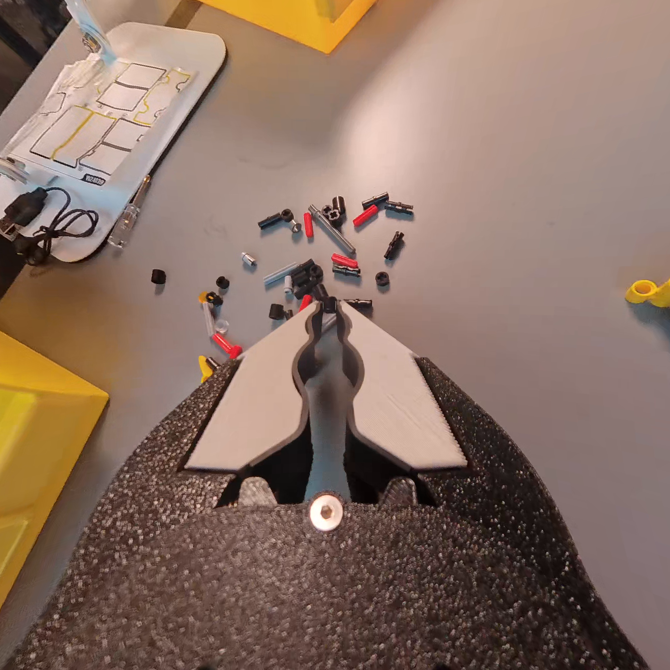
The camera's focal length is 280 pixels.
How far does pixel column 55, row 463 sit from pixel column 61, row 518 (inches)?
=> roughly 1.9 inches
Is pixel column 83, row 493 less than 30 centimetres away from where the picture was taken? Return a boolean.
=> true
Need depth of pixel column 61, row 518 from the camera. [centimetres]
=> roughly 16.9 centimetres
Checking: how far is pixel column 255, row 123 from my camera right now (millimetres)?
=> roughly 210 millimetres
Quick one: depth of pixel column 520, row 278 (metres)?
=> roughly 0.142 metres
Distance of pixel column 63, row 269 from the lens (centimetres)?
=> roughly 22.0 centimetres
